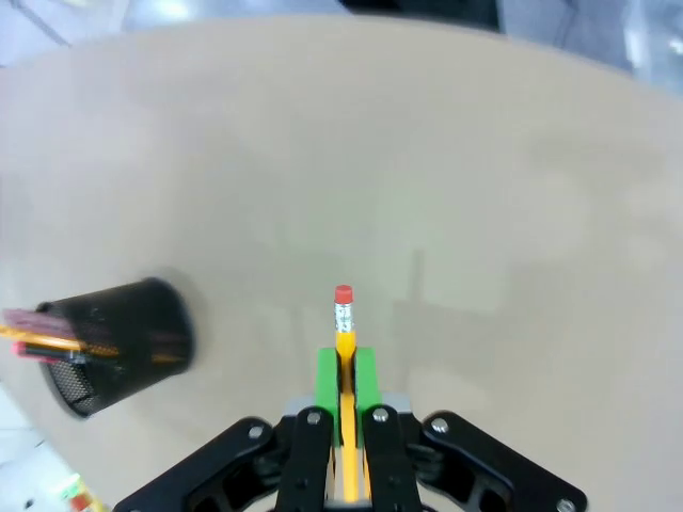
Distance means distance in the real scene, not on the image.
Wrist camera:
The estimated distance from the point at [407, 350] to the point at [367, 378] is 3.0 inches.
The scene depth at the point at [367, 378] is 5.7 inches.
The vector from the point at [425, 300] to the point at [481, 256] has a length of 1.5 inches.
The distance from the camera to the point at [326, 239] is 8.8 inches.
